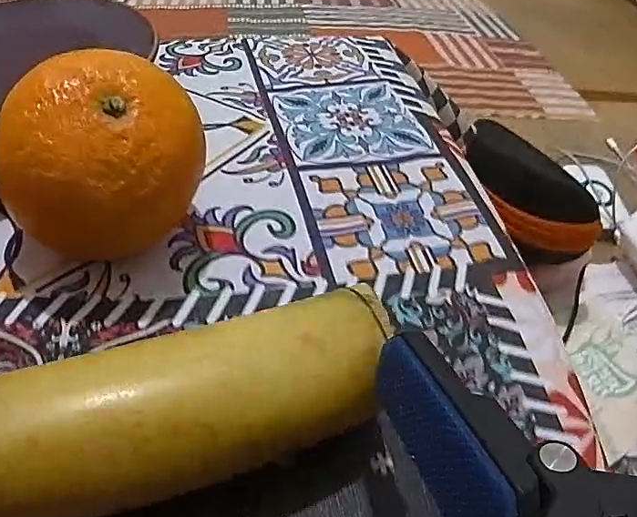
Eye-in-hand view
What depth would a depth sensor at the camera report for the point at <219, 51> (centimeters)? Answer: Close to 29.8 cm.
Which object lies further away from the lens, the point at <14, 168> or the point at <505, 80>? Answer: It's the point at <505, 80>.
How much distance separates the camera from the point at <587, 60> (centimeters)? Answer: 84.3 cm.
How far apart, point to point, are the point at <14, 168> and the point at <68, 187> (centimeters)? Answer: About 1.8 cm apart.
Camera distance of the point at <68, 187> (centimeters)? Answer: It's 13.7 cm away.
